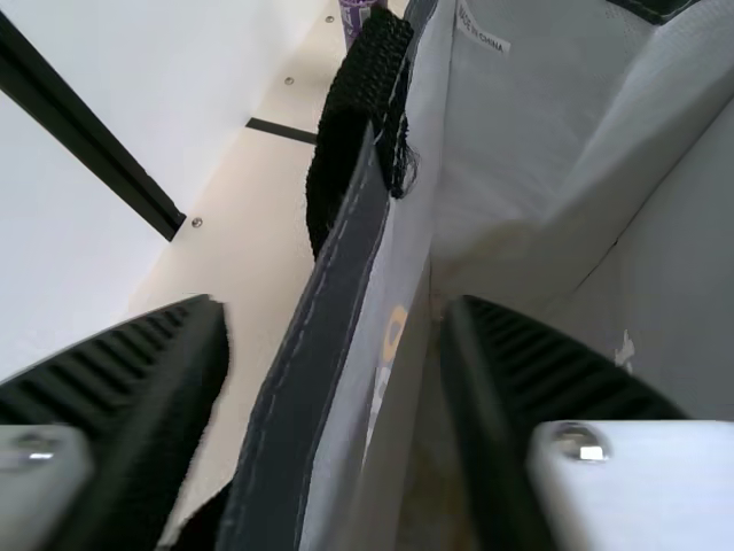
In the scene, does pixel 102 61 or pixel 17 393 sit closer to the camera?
pixel 17 393

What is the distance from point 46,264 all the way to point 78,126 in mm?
132

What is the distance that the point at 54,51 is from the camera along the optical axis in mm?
368

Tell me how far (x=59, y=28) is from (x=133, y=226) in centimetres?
20.3

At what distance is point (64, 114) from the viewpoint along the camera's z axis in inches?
15.40

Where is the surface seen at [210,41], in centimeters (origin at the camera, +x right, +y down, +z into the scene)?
(-18.5, -26.7, 52.4)

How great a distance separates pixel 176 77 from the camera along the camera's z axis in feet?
1.617

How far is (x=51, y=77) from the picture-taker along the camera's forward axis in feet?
1.216

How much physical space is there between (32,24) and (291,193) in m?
0.293

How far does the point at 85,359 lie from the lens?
0.292ft

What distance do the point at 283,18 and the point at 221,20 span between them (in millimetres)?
135

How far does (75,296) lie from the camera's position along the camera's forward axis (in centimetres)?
45.5

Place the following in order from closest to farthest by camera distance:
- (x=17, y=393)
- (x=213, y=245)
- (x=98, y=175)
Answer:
(x=17, y=393)
(x=98, y=175)
(x=213, y=245)

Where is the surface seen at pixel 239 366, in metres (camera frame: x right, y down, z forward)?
(-0.137, 0.106, 0.480)

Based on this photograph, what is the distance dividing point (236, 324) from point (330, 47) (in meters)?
0.440

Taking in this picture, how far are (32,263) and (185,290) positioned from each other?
15.6cm

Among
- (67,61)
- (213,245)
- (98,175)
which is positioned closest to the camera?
(67,61)

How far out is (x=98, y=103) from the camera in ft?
1.367

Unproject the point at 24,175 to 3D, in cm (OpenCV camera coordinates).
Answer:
(-29.0, -7.9, 37.4)

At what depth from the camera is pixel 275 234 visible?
54.6 cm

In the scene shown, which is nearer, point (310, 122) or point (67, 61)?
point (67, 61)

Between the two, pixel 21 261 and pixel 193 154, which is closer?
pixel 21 261

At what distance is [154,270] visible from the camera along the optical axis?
544 millimetres
